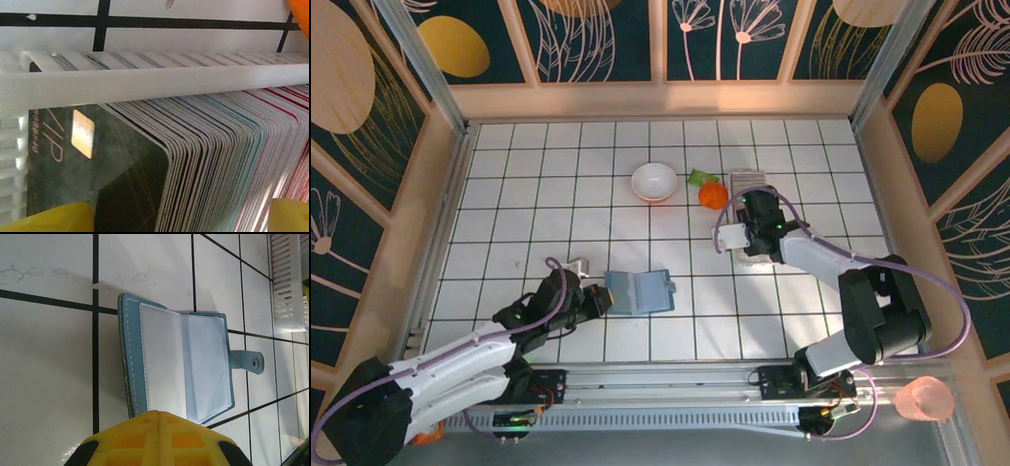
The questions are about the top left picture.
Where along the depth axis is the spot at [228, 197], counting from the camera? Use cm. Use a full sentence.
From the viewpoint of this photo, the spot at [228, 197] is 10 centimetres away.
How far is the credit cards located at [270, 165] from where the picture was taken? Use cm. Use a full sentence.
The credit cards located at [270, 165] is at a depth of 10 centimetres.
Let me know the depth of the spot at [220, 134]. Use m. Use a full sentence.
Along the camera's viewing axis, the spot at [220, 134] is 0.08 metres out.
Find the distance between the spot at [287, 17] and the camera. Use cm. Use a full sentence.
The z-distance from the camera to the spot at [287, 17] is 16 centimetres.
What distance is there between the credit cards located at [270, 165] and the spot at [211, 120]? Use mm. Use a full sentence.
The direct distance between the credit cards located at [270, 165] and the spot at [211, 120] works out to 27 millimetres.
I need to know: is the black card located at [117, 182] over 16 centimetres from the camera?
No
